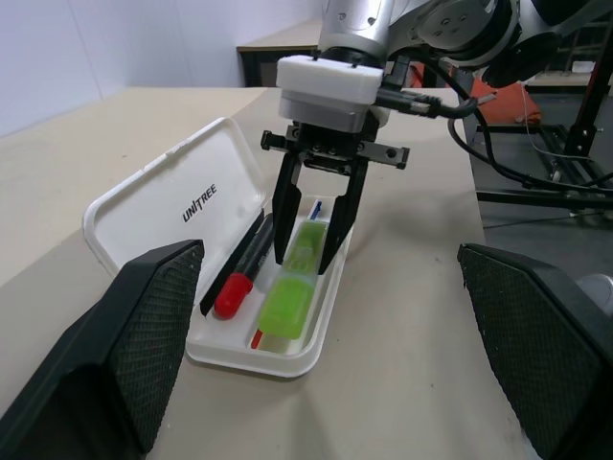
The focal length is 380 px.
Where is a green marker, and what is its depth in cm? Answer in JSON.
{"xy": [283, 311], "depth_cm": 21.6}
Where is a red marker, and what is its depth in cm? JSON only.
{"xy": [239, 285], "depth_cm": 23.1}
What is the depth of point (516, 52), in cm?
27.0
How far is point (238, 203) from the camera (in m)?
0.28
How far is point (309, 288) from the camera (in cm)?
23.3
